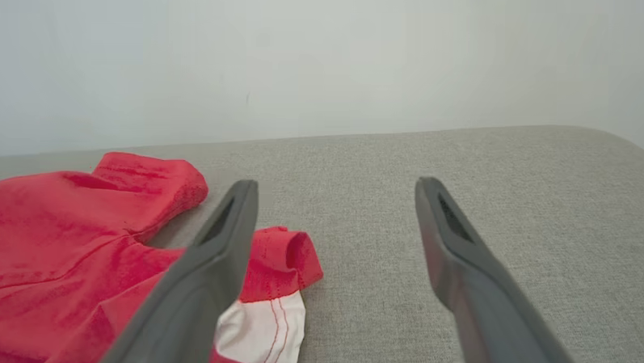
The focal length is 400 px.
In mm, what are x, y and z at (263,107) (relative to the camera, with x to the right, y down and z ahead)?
(-90, -112, 605)

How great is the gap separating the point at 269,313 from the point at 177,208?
129mm

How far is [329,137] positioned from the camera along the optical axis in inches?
17.82

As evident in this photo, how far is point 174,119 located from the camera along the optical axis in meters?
0.624

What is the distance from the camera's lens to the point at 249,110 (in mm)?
608

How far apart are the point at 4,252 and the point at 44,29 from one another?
1.505 ft

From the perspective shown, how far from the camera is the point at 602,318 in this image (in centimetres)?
22.0

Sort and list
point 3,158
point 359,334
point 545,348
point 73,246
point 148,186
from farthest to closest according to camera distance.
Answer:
1. point 3,158
2. point 148,186
3. point 73,246
4. point 359,334
5. point 545,348

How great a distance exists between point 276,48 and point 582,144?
406 mm

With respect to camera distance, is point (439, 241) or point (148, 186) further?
point (148, 186)

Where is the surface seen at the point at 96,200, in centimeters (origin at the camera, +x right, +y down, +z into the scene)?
(-15.6, 1.3, 28.5)

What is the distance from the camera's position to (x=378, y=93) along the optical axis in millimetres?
578

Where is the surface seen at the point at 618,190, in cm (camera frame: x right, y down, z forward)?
(25.5, 0.9, 32.3)

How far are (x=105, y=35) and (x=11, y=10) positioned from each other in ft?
0.449

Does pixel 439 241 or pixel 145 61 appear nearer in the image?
pixel 439 241

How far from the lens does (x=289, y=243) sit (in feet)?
0.713

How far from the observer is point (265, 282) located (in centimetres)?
22.4

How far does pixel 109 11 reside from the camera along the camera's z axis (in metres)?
0.549

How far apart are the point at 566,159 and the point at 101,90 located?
0.632 meters

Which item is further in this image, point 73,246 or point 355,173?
point 355,173

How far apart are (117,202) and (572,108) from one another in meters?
0.602

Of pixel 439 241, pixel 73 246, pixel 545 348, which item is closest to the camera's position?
pixel 545 348

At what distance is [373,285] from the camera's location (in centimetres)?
25.1
